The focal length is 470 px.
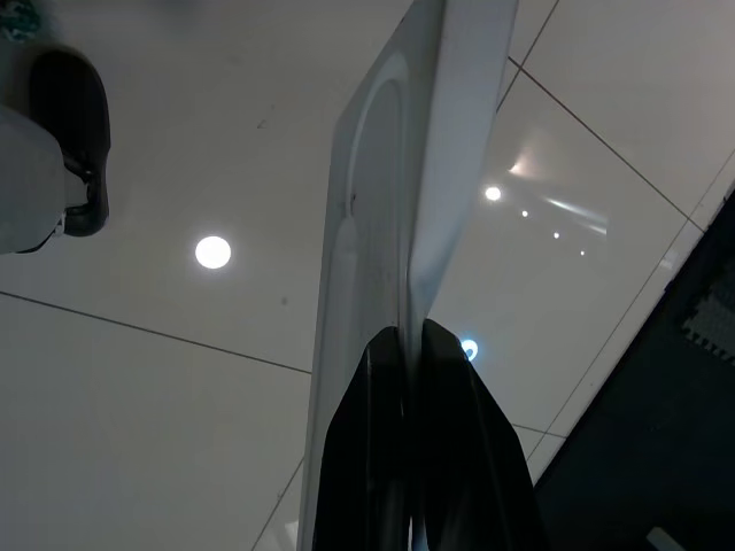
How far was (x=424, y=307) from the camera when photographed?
0.088m

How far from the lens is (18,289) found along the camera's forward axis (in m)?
0.553

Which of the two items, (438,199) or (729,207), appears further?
(729,207)

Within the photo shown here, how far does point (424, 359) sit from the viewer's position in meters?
0.085

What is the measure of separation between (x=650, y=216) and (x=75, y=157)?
0.911 m

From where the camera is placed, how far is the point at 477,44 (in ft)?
0.285

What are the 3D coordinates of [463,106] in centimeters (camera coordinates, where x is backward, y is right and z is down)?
(-9.0, 1.8, -3.2)

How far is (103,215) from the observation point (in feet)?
1.817

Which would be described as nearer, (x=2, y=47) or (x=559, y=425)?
(x=2, y=47)

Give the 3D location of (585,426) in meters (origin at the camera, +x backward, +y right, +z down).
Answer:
(-0.953, 0.447, 0.325)

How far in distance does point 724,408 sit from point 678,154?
0.660 meters

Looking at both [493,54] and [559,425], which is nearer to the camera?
[493,54]

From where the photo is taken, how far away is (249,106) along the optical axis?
0.577 m

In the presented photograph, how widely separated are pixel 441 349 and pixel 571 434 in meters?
1.021

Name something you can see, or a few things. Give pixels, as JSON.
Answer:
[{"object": "thin white flat sheet", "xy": [391, 207]}]

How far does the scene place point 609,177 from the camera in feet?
2.623

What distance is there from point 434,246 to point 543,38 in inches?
27.57

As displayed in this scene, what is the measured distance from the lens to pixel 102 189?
543mm
